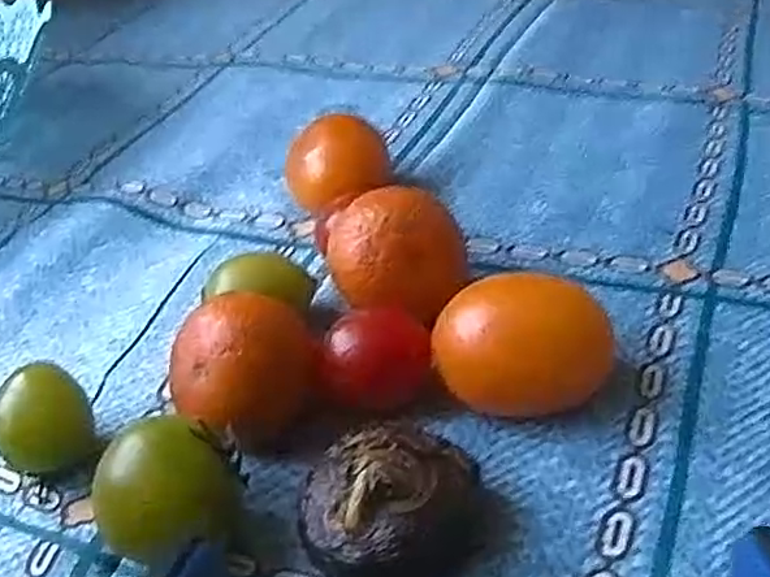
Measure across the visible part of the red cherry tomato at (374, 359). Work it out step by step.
Physical span ≈ 2.7 cm
Edges: (320, 359), (431, 359)
Apparent span = 431 − 320 = 111 px
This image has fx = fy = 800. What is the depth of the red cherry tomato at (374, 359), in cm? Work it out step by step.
Depth = focal length × physical span / apparent span = 800 × 2.7 / 111 = 19.5 cm
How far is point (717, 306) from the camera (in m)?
0.225
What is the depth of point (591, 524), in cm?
17.4
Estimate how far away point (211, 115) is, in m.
0.342
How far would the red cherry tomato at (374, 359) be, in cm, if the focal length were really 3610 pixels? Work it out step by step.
Depth = focal length × physical span / apparent span = 3610 × 2.7 / 111 = 87.8 cm
